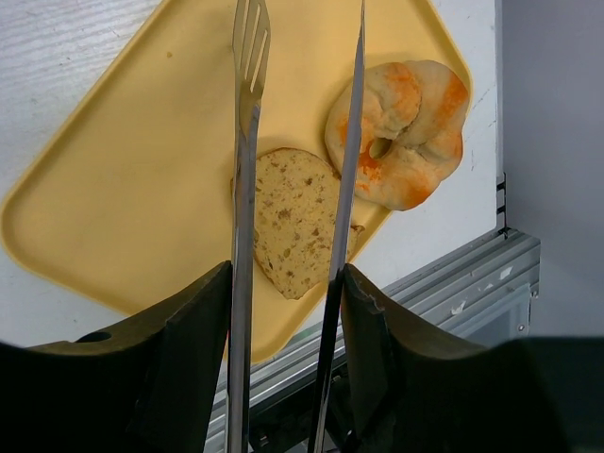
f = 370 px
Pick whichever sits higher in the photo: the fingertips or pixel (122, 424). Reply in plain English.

The fingertips are higher in the photo.

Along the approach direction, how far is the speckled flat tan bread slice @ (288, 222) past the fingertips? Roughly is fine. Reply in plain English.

The fingertips would draw even with the speckled flat tan bread slice @ (288, 222) after a forward move of 9 cm.

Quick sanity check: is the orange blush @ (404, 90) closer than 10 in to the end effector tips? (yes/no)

Yes

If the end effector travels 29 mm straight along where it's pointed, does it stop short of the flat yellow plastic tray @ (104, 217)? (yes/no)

Yes

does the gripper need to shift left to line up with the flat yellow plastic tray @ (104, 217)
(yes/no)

Yes

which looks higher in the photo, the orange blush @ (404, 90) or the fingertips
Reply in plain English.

In the photo, the orange blush @ (404, 90) appears higher than the fingertips.

